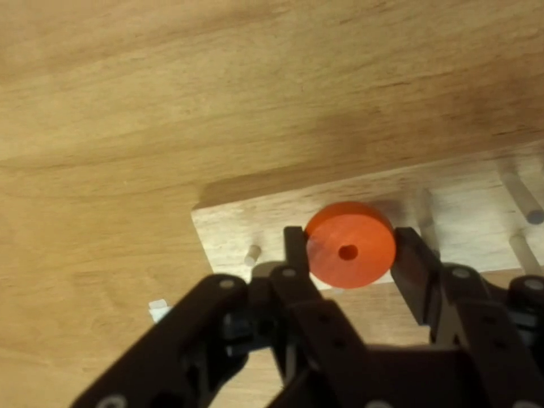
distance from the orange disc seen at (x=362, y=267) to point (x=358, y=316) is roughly 7 cm
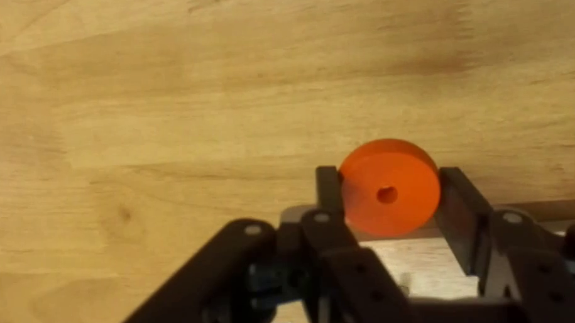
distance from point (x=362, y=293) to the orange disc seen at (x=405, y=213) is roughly 8 cm
